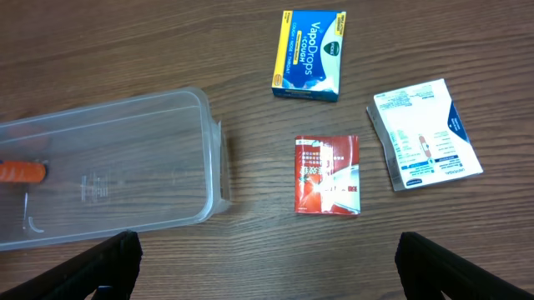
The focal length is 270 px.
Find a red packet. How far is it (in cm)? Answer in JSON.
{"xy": [327, 154], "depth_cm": 30.2}
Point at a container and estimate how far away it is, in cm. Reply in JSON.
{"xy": [130, 151], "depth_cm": 37.4}
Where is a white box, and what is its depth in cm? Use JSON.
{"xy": [430, 157], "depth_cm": 27.7}
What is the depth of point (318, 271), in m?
0.304
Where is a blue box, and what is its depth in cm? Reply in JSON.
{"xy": [306, 76], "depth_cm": 32.9}
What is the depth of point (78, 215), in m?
0.364
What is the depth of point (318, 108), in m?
0.347
